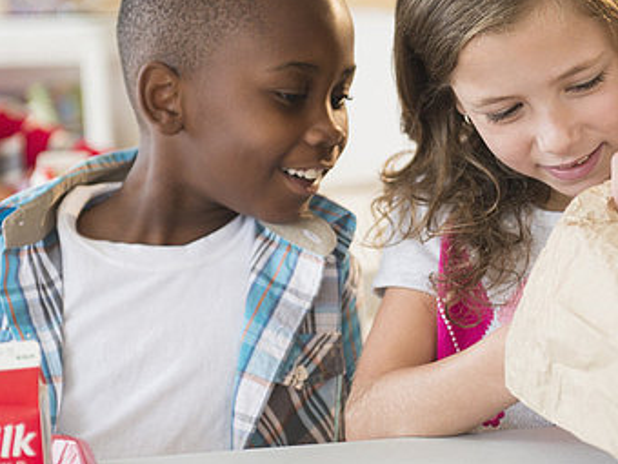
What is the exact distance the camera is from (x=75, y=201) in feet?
4.31

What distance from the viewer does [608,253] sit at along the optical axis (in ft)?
2.46

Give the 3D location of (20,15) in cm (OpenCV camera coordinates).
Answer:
(-87, -65, 355)

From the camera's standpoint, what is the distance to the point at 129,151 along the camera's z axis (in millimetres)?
1426

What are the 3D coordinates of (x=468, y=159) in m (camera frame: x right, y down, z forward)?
(0.18, -0.08, 1.26)

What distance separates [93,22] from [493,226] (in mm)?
2517

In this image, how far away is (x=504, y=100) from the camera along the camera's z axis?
3.51 feet

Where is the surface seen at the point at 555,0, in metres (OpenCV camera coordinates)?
(0.23, -0.22, 1.06)

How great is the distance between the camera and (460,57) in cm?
111

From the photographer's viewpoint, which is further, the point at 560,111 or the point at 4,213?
the point at 4,213

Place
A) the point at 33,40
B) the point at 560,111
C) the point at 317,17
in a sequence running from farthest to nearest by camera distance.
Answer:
the point at 33,40 → the point at 317,17 → the point at 560,111

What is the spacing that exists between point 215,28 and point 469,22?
0.31m

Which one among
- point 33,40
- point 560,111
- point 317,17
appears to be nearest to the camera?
point 560,111

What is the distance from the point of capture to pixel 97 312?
50.0 inches

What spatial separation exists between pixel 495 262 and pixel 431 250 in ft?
0.23

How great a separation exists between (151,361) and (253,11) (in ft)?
1.30

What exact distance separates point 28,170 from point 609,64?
81.4 inches

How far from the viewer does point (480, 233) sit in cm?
123

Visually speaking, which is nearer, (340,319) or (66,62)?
(340,319)

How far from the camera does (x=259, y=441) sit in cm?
123

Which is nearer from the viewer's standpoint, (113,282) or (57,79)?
(113,282)

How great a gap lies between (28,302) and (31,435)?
49cm

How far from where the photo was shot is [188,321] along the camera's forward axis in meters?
1.28
